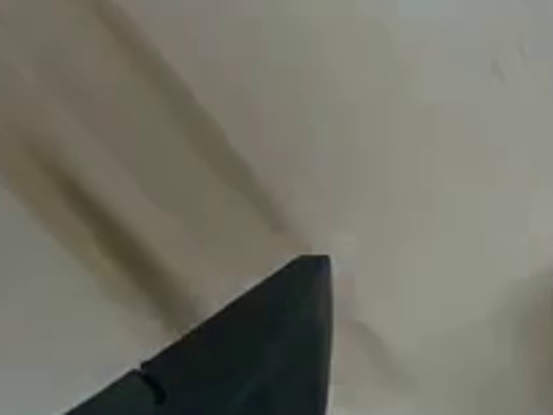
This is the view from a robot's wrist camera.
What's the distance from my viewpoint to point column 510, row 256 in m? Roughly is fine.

Close to 0.13 m.

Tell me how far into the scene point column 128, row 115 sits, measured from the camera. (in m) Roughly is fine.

It's roughly 0.12 m from the lens.

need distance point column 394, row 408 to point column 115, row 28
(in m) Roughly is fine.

They're about 0.07 m apart.

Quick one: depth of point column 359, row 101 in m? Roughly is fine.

I'd estimate 0.12 m.

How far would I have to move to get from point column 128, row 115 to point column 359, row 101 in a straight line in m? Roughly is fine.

Best guess: 0.03 m.

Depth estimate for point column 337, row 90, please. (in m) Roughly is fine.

0.12 m, roughly.

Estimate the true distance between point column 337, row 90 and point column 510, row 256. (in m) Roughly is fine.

0.04 m

